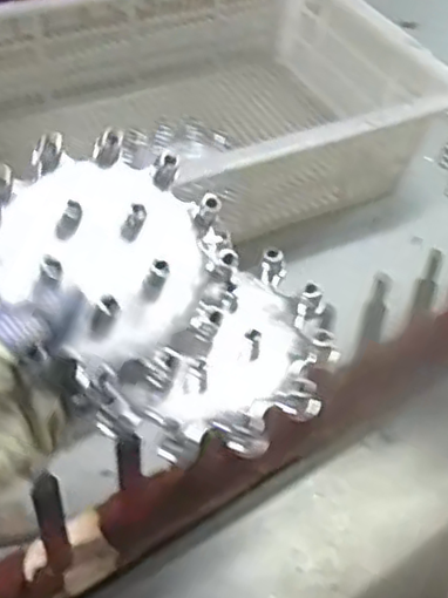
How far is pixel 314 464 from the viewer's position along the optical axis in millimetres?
594

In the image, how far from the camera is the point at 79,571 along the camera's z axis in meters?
0.52

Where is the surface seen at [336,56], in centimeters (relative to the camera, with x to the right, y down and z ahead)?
(14.0, -30.2, 90.7)

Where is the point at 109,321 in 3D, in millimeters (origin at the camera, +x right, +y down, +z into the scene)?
(-62, 11, 416)

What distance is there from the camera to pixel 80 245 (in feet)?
1.41

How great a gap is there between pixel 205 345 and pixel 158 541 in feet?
0.57

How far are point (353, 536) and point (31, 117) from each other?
23.59 inches

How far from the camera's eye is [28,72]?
0.87m

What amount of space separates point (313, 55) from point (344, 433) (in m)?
0.54

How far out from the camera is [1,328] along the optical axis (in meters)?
0.37

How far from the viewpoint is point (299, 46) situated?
95.5 centimetres

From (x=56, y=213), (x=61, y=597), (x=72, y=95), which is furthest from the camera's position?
(x=72, y=95)

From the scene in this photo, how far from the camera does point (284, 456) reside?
1.905 feet

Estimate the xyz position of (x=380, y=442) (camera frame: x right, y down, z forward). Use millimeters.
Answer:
(123, 111, 609)

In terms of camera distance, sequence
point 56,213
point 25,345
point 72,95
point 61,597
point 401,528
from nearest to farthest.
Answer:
1. point 25,345
2. point 56,213
3. point 61,597
4. point 401,528
5. point 72,95

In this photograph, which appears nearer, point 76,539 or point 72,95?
point 76,539

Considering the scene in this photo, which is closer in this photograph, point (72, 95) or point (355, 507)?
point (355, 507)

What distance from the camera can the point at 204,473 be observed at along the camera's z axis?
565 mm

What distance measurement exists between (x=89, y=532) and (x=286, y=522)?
13.8 centimetres

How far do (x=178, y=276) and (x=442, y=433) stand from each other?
0.934ft

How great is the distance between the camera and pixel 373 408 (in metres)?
0.62

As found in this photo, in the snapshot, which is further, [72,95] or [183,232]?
[72,95]

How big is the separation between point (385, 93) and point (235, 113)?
187 millimetres
